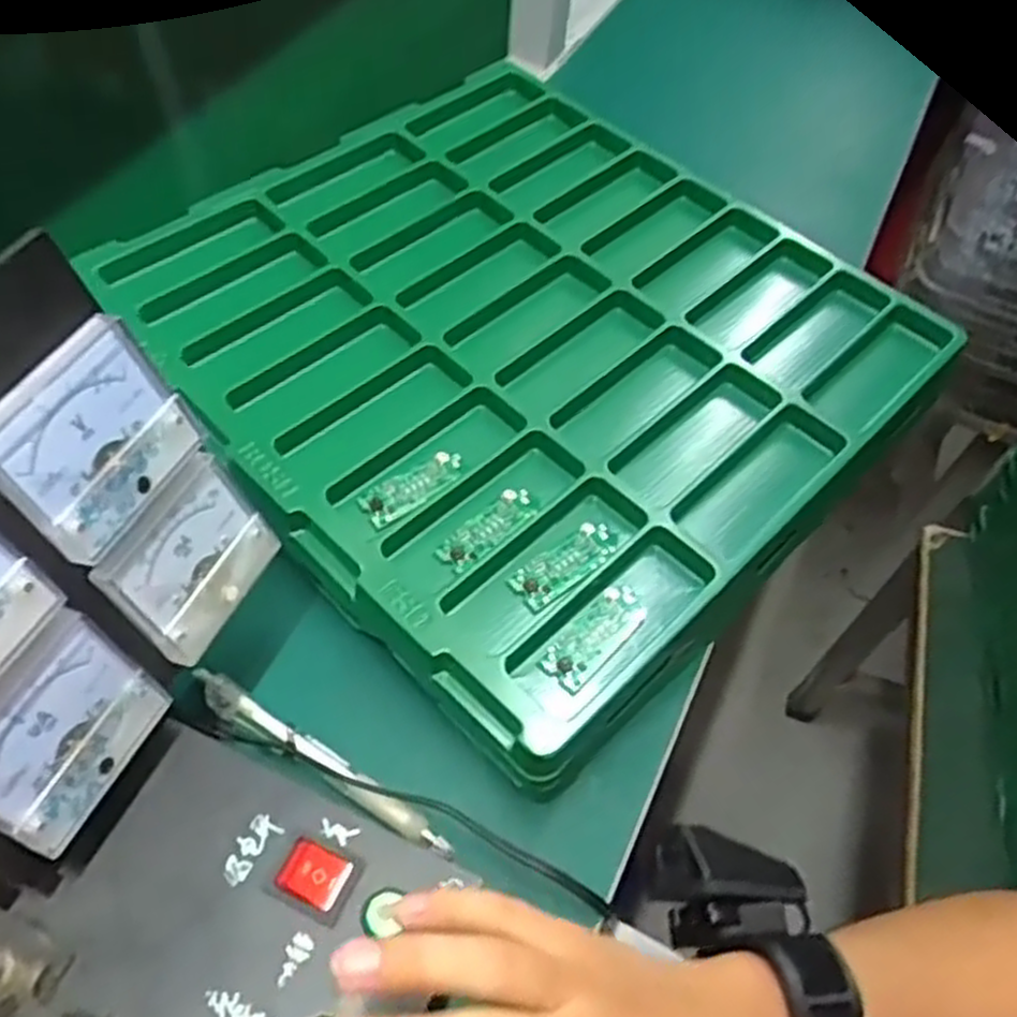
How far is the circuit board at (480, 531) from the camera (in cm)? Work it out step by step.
Edges: (444, 565), (531, 494)
Physical span parallel to the image plane ≈ 5.7 cm
Span in the image = sqrt((531 - 444)^2 + (565 - 494)^2) = 112 px
Focal length ≈ 850 px
Depth = focal length * physical span / span in the image = 850 * 5.7 / 112 = 43.3 cm
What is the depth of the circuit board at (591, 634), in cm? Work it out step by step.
Edges: (633, 590), (550, 677)
Physical span parallel to the image plane ≈ 5.6 cm
Span in the image = sqrt((633 - 550)^2 + (677 - 590)^2) = 120 px
Depth = focal length * physical span / span in the image = 850 * 5.6 / 120 = 39.7 cm
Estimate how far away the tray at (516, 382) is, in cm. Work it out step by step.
Edges: (73, 257), (580, 764)
Physical span parallel to the image plane ≈ 43.3 cm
Span in the image = sqrt((580 - 73)^2 + (764 - 257)^2) = 717 px
Depth = focal length * physical span / span in the image = 850 * 43.3 / 717 = 51.3 cm
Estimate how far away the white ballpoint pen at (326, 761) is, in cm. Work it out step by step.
Edges: (192, 676), (451, 856)
Physical span parallel to the image plane ≈ 14.4 cm
Span in the image = sqrt((451 - 192)^2 + (856 - 676)^2) = 315 px
Depth = focal length * physical span / span in the image = 850 * 14.4 / 315 = 38.9 cm
